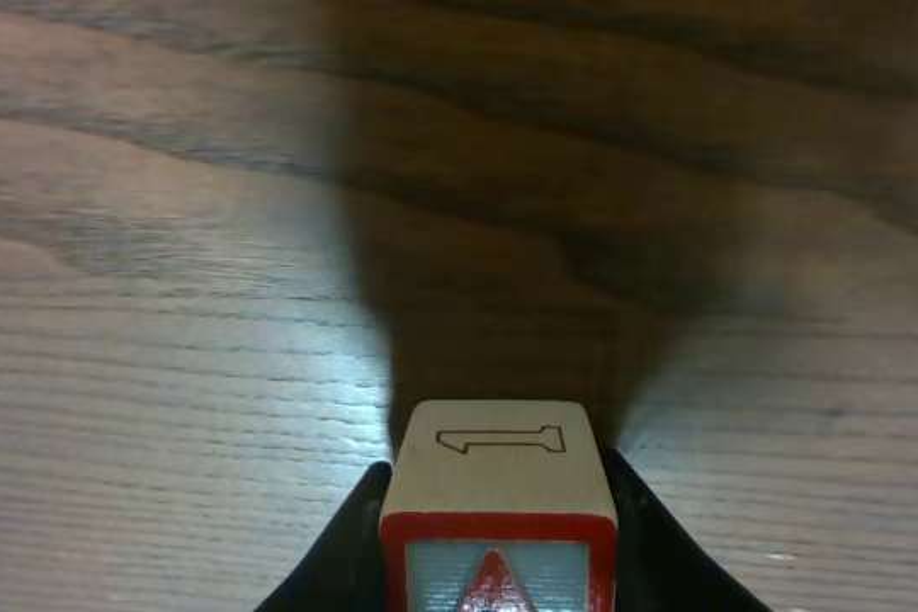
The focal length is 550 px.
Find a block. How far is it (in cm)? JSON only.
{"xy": [497, 524], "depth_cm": 7.0}
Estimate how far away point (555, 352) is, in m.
0.09
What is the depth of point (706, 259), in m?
0.08
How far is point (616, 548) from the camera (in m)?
0.07
